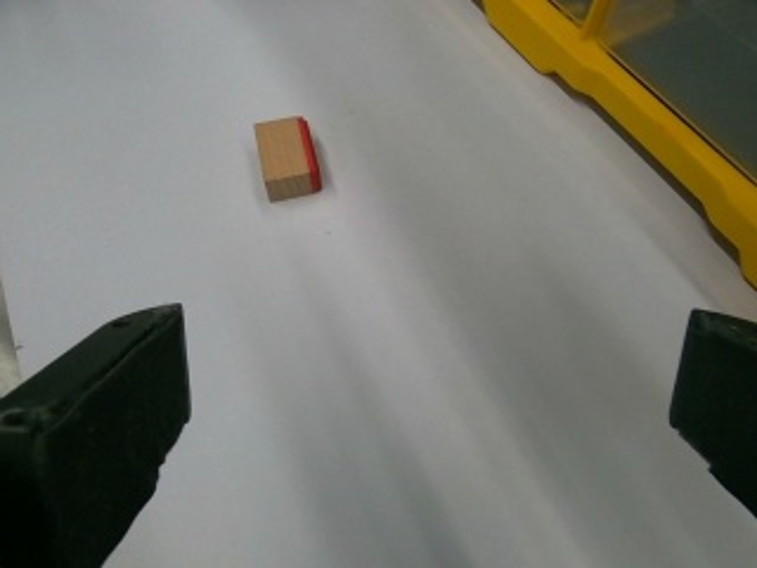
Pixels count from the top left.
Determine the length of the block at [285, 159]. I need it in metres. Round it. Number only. 0.04
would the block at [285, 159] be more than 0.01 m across yes
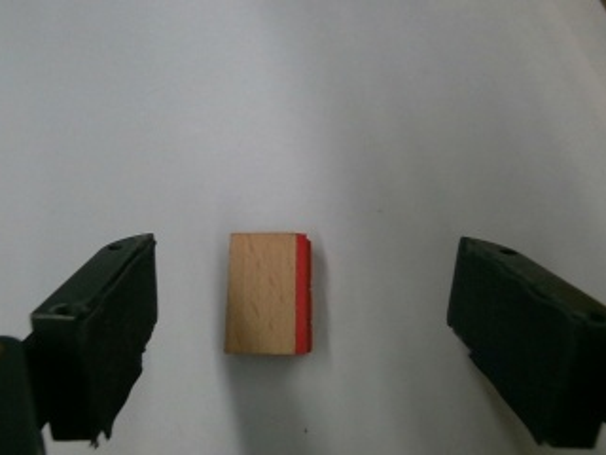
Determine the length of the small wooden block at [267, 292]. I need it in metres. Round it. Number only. 0.03
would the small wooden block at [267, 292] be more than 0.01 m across yes
